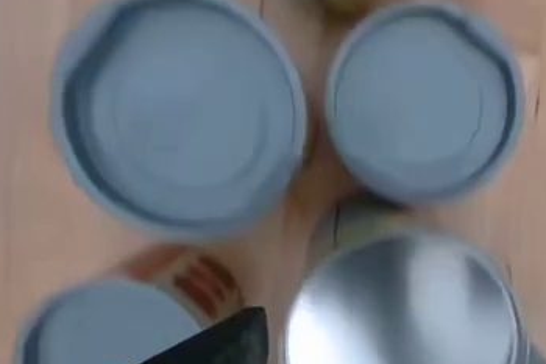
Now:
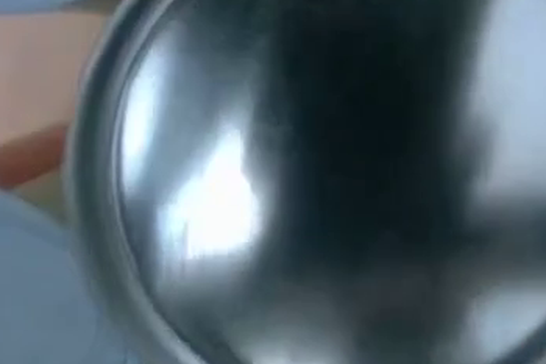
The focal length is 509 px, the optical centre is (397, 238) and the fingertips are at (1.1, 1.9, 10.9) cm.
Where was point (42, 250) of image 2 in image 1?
[165, 309]
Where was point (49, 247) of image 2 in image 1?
[168, 310]
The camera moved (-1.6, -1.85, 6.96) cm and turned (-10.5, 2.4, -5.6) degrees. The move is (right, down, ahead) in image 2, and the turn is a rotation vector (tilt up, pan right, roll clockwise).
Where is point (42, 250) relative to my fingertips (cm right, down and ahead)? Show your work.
In image 1: (165, 309)
Lens distortion: small
With the camera's turn undone = (165, 309) rotated by (10.5, -2.4, 5.6) degrees = (139, 192)
Shift in x = 139 - 42 = 97 px
Pixels from centre = 139 - 397 = -258 px
Depth = (focal length × move right - pixels from centre × move ahead) / shift = (509 × (-1.6) - (-258) × 6.96) / 97 = (-814.4 - (-1795.68)) / 97 = 981.28 / 97 = 10.1 cm
Right of the camera = (x - centre x) × depth / focal length = (42 - 397) × 10.1 / 509 = -7.0 cm
Down from the camera = (y - centre y) × depth / focal length = (250 - 238) × 10.1 / 509 = 0.2 cm
From the fingertips = (right, down, depth) - fingertips = (-7.0, 0.2, 10.1) - (1.1, 1.9, 10.9) = (-8.1, -1.7, -0.8) cm
Is that point where the fingertips would close? no
